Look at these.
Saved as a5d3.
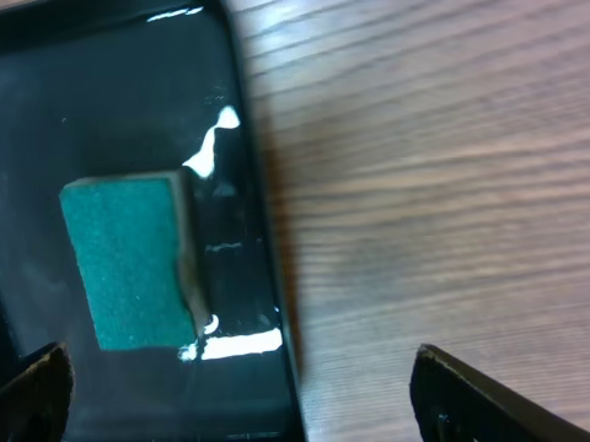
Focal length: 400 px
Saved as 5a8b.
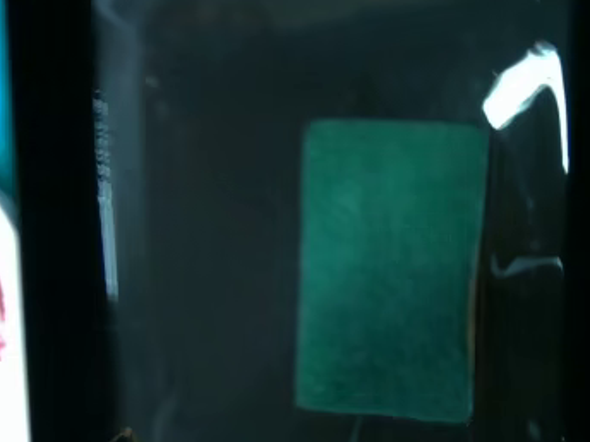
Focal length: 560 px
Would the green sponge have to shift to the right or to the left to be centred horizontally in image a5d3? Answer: right
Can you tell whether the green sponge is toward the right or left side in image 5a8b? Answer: right
